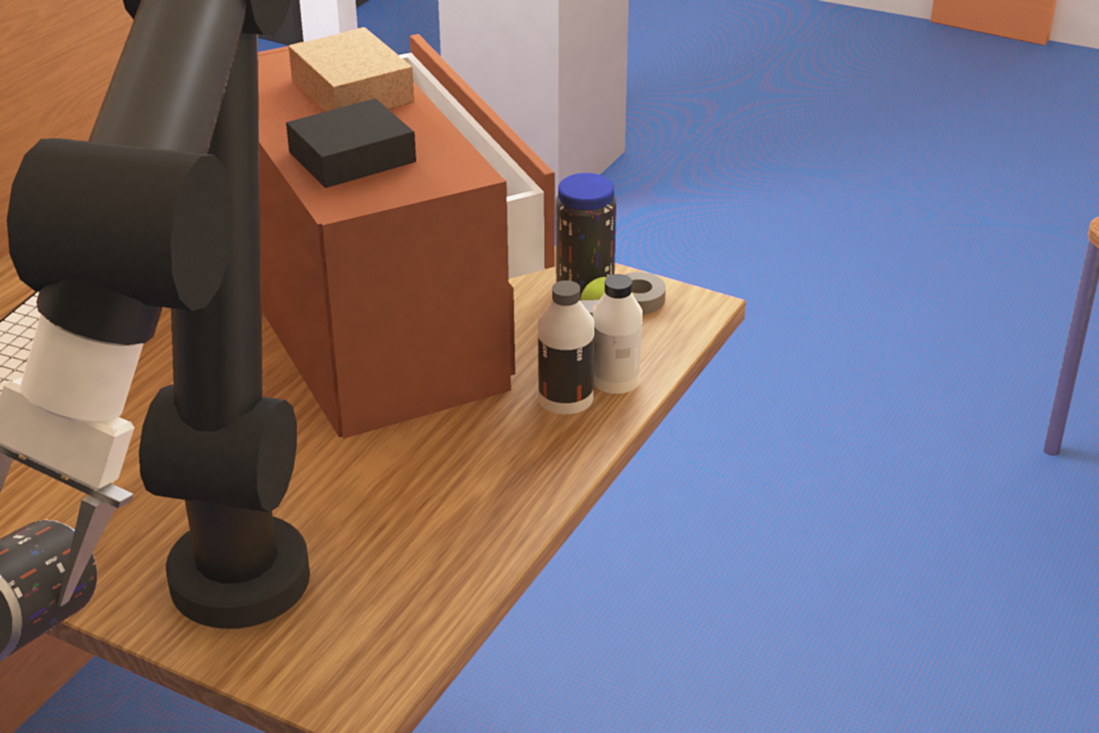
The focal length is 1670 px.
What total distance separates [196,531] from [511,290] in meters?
0.46

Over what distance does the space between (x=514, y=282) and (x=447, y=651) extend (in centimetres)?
63.0

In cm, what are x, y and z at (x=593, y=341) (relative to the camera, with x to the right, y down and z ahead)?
(4.8, -2.8, 181.5)

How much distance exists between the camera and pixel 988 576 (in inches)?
104.62

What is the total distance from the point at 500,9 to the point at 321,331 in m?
1.75

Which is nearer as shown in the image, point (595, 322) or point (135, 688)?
point (595, 322)

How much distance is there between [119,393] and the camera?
3.678ft

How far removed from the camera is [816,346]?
3173 mm

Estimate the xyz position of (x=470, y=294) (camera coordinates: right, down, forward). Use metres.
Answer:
(-0.084, -0.076, 1.779)

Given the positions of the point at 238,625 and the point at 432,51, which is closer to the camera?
the point at 238,625

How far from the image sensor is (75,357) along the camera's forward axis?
1.09m

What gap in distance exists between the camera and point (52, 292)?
108.5cm

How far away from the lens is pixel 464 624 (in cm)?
157.9

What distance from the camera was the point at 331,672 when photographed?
5.017 feet

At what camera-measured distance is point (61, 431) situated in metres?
1.13

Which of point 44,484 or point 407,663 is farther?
point 44,484

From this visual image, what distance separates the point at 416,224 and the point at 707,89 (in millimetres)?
2462
